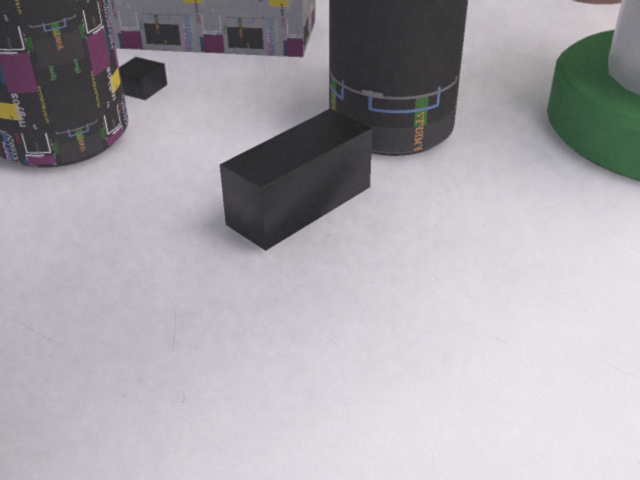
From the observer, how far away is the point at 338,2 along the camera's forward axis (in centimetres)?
40.9

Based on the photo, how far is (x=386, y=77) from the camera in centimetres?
41.6

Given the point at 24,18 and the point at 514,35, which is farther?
the point at 514,35

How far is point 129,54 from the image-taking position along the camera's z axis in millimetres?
557

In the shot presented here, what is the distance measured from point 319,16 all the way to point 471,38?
117 millimetres

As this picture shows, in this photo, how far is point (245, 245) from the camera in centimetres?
38.7

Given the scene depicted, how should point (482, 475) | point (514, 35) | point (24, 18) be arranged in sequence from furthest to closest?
point (514, 35), point (24, 18), point (482, 475)

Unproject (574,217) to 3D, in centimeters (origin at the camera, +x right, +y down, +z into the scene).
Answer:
(12.9, -1.1, 40.2)

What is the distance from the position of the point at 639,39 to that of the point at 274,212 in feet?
0.705

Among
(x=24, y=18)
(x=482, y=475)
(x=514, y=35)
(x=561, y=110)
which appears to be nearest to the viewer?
(x=482, y=475)

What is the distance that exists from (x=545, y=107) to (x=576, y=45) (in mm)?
40

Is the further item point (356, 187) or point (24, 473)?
point (356, 187)

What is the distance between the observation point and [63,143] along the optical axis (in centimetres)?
42.9

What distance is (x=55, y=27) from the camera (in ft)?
1.291

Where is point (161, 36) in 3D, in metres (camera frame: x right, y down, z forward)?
(-0.110, -0.142, 0.553)

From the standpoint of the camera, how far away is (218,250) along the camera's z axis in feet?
1.259

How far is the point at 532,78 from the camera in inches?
20.57

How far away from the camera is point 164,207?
16.22 inches

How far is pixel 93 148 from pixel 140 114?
57mm

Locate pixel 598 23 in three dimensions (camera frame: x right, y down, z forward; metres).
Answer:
(0.207, -0.161, 0.591)

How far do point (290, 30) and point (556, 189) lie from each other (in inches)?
8.63

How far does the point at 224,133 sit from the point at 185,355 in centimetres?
17.9
